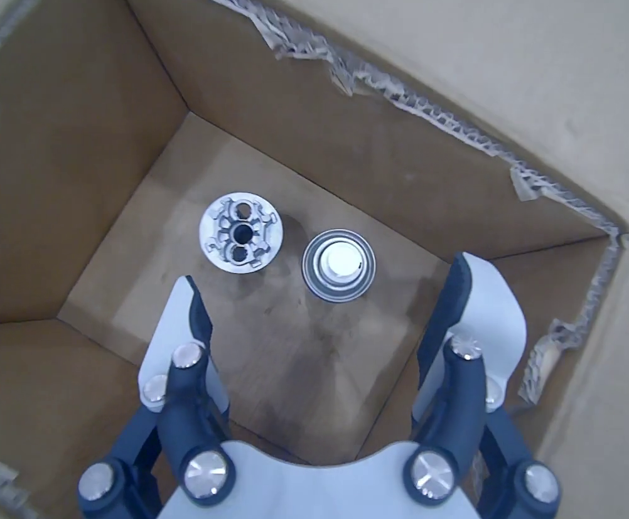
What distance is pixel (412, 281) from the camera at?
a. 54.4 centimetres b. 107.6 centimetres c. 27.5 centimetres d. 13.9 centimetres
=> c. 27.5 centimetres
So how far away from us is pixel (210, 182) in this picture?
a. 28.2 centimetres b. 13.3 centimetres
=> a. 28.2 centimetres
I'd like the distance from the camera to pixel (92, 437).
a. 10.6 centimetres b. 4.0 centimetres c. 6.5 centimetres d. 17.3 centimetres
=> d. 17.3 centimetres
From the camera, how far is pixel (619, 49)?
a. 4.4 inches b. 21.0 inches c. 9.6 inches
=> a. 4.4 inches
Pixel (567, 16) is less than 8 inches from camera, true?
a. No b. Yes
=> b. Yes
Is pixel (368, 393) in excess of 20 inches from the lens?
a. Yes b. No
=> b. No
